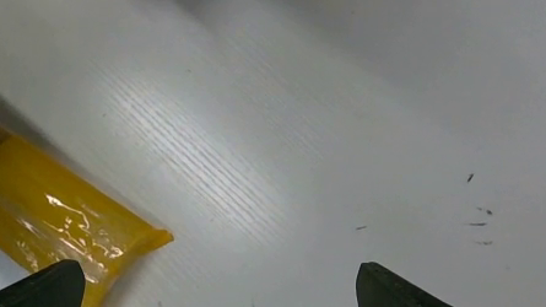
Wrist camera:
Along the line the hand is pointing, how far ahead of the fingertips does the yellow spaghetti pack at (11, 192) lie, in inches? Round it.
It's 6 in.
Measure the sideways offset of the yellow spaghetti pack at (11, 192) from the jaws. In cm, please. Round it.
17 cm to the left, approximately.
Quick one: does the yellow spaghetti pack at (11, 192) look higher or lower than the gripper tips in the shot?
The yellow spaghetti pack at (11, 192) is higher in the shot.
